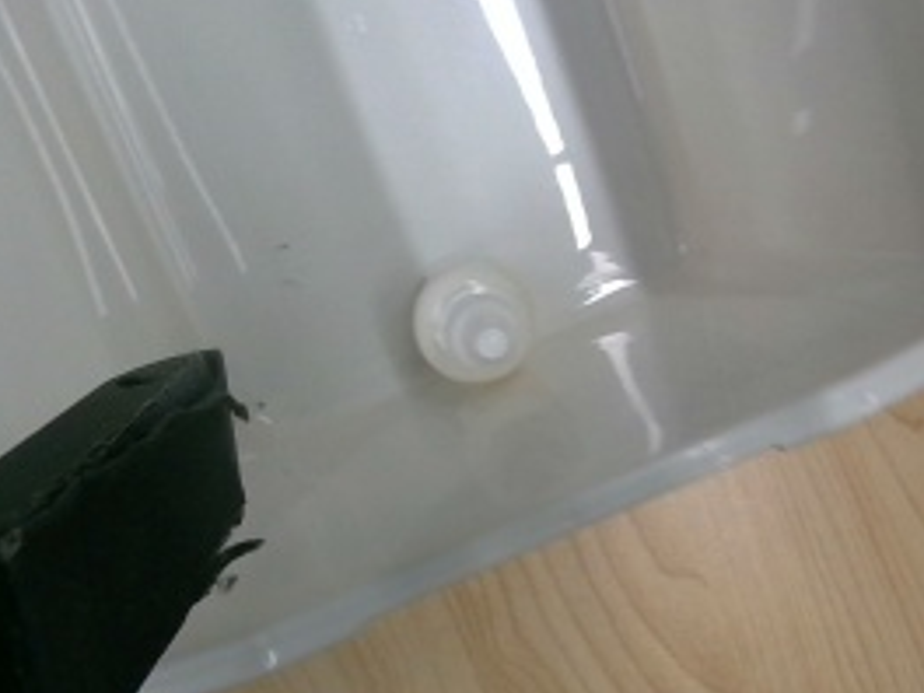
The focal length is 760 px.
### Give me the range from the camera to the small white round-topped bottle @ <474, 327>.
Approximately 23 centimetres.

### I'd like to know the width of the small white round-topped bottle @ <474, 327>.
Maybe 4 centimetres.

